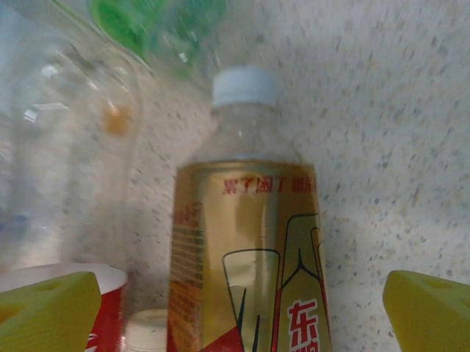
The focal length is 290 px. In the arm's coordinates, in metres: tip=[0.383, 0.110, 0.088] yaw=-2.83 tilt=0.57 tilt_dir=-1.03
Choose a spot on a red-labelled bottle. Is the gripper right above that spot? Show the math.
Red-labelled bottle: at (110, 315)
Spot straight below the gripper: (242, 280)
Gap right in the picture: about -0.072 m
Gap up in the picture: about -0.029 m
Picture right, in the arm's axes = (cos(yaw), sin(yaw)) = (cos(-2.83), sin(-2.83)) = (-0.952, -0.307)
Picture up, in the arm's axes = (-sin(yaw), cos(yaw)) = (0.307, -0.952)
Move = gap right * picture right + gap up * picture up = -0.072 * (-0.952, -0.307) + (-0.029) * (0.307, -0.952) = (0.060, 0.050) m
New position = tip + move = (0.383, 0.110) + (0.060, 0.050) = (0.443, 0.160) m
Length of the move = sqrt(0.060^2 + 0.050^2) = 0.078 m
Lined up (within 0.02 m)? 0.078 >= 0.02, so no
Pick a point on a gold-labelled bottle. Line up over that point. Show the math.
Gold-labelled bottle: at (250, 242)
Spot straight below the gripper: (242, 280)
Gap right in the picture: about 0.003 m
Gap up in the picture: about 0.013 m
Picture right, in the arm's axes = (cos(yaw), sin(yaw)) = (cos(-2.83), sin(-2.83)) = (-0.952, -0.307)
Picture up, in the arm's axes = (-sin(yaw), cos(yaw)) = (0.307, -0.952)
Move = gap right * picture right + gap up * picture up = 0.003 * (-0.952, -0.307) + 0.013 * (0.307, -0.952) = (0.001, -0.013) m
New position = tip + move = (0.383, 0.110) + (0.001, -0.013) = (0.384, 0.097) m
Length of the move = sqrt(0.001^2 + (-0.013)^2) = 0.013 m
Already lined up (within 0.02 m)? 0.013 < 0.02, so yes
